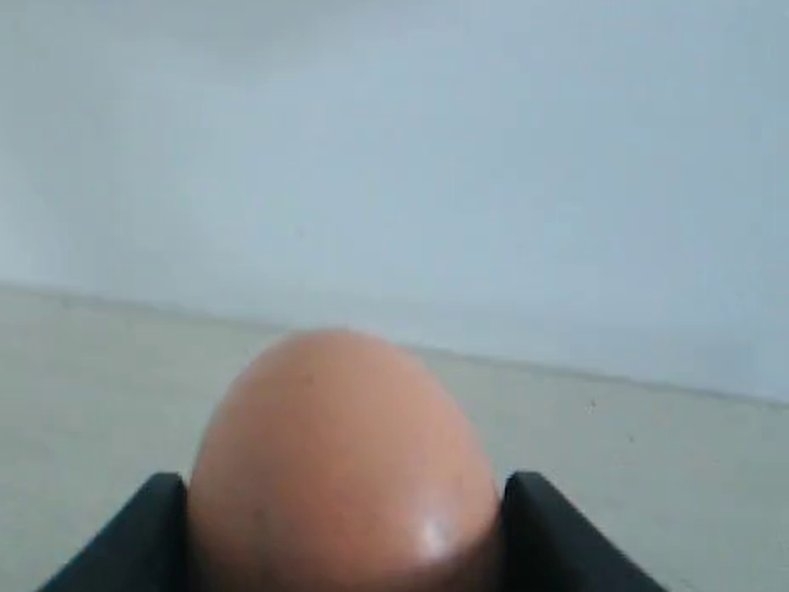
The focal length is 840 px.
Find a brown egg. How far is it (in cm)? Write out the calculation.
Pixel: (344, 502)
Edge pixels: (191, 542), (499, 542)
Apparent span = 499 - 191 = 308 px
True span ≈ 3.8 cm
Depth = focal length · true span / apparent span = 840 · 3.8 / 308 = 10.4 cm
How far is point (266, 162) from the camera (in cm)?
40.3
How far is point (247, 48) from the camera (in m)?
0.36
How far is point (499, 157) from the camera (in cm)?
36.6
